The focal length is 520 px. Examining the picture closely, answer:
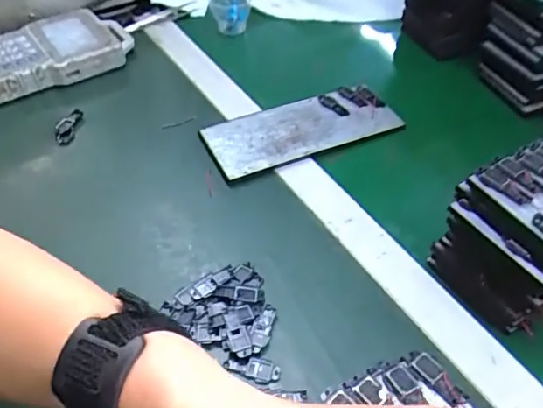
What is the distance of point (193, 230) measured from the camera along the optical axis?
1.460ft

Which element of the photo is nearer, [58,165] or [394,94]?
[58,165]

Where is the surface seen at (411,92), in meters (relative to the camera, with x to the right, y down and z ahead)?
(0.167, -0.133, 0.625)

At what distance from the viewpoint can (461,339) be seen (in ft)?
1.26

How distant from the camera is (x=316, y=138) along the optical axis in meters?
0.52

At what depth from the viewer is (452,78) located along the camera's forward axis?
0.60 meters

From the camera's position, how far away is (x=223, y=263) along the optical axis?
423 millimetres

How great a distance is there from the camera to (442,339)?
38.5 centimetres

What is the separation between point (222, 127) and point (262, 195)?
9.4 cm

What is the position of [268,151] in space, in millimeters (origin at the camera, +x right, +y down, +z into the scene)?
(-3, -51, 506)

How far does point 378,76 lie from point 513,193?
465 mm

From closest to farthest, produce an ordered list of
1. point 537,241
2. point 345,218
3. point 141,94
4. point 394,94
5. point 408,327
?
point 537,241 < point 408,327 < point 345,218 < point 141,94 < point 394,94

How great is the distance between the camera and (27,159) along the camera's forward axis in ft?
1.69

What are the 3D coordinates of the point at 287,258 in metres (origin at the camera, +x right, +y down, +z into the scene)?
(0.013, 0.045, 0.428)

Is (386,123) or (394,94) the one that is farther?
(394,94)

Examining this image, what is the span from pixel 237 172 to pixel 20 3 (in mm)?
361

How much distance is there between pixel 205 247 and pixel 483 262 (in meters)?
0.22

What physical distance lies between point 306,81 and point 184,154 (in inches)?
13.68

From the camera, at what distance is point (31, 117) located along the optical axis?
1.820 feet

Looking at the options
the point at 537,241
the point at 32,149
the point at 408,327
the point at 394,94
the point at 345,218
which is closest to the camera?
the point at 537,241

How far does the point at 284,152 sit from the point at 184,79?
17.1 centimetres

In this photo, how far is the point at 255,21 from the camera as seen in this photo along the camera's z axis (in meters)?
0.68
